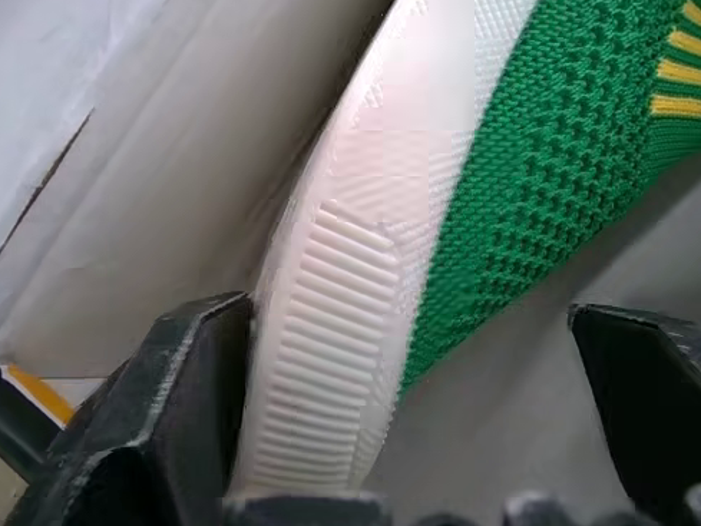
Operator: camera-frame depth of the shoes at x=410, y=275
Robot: 3.0 inches
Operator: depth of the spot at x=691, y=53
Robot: 3.8 inches
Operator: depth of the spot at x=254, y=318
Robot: 3.3 inches
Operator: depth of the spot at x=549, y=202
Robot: 3.6 inches
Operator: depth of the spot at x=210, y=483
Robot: 2.7 inches
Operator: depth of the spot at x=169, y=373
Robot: 2.6 inches
